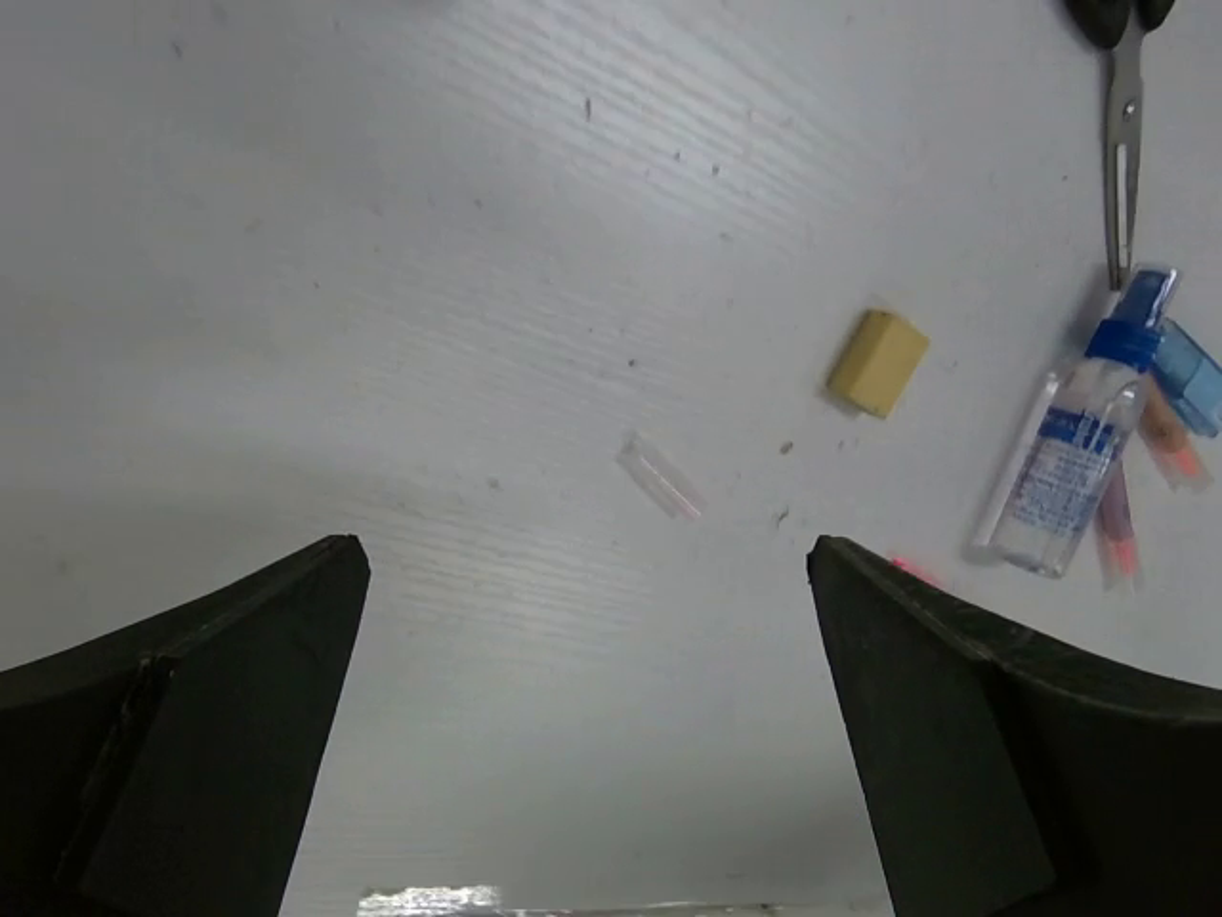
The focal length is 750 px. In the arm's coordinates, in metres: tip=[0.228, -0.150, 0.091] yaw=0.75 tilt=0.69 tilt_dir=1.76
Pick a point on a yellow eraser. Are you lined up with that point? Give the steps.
Yellow eraser: pixel (881, 358)
Spot straight below the gripper: (482, 441)
Gap right in the image: about 0.139 m
Gap up in the image: about 0.017 m
Image right, in the arm's axes = (cos(yaw), sin(yaw)) = (cos(0.75), sin(0.75)) = (0.732, 0.682)
Image up, in the arm's axes = (-sin(yaw), cos(yaw)) = (-0.682, 0.732)
Move = gap right * image right + gap up * image up = 0.139 * (0.732, 0.682) + 0.017 * (-0.682, 0.732) = (0.090, 0.107) m
New position = tip + move = (0.228, -0.150) + (0.090, 0.107) = (0.318, -0.043) m
Distance to move = sqrt(0.090^2 + 0.107^2) = 0.140 m
Lined up (within 0.02 m)? 0.140 >= 0.02, so no
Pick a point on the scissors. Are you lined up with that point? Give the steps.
Scissors: pixel (1127, 100)
Spot straight below the gripper: (482, 441)
Gap right in the image: about 0.249 m
Gap up in the image: about 0.106 m
Image right, in the arm's axes = (cos(yaw), sin(yaw)) = (cos(0.75), sin(0.75)) = (0.732, 0.682)
Image up, in the arm's axes = (-sin(yaw), cos(yaw)) = (-0.682, 0.732)
Move = gap right * image right + gap up * image up = 0.249 * (0.732, 0.682) + 0.106 * (-0.682, 0.732) = (0.110, 0.247) m
New position = tip + move = (0.228, -0.150) + (0.110, 0.247) = (0.338, 0.097) m
Distance to move = sqrt(0.110^2 + 0.247^2) = 0.270 m
Lined up (within 0.02 m)? 0.270 >= 0.02, so no
